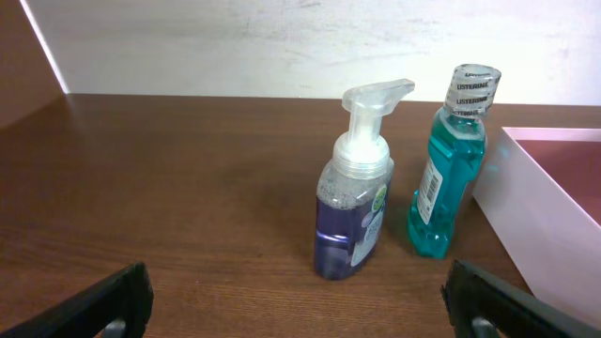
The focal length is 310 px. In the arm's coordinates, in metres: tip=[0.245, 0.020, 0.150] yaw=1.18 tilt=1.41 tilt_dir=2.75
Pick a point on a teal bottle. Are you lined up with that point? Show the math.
Teal bottle: at (457, 135)
Going straight down, the gripper lands: below the picture
Offset right in the picture ≈ 0.118 m
Offset up in the picture ≈ 0.148 m
Picture right, in the arm's axes = (cos(yaw), sin(yaw)) = (cos(1.18), sin(1.18)) = (0.381, 0.925)
Picture up, in the arm's axes = (-sin(yaw), cos(yaw)) = (-0.925, 0.381)
Move = offset right * picture right + offset up * picture up = 0.118 * (0.381, 0.925) + 0.148 * (-0.925, 0.381) = (-0.092, 0.166) m
New position = tip + move = (0.245, 0.020) + (-0.092, 0.166) = (0.153, 0.186) m
Length of the move = sqrt((-0.092)^2 + 0.166^2) = 0.190 m
Lined up (within 0.02 m)? 0.190 >= 0.02, so no
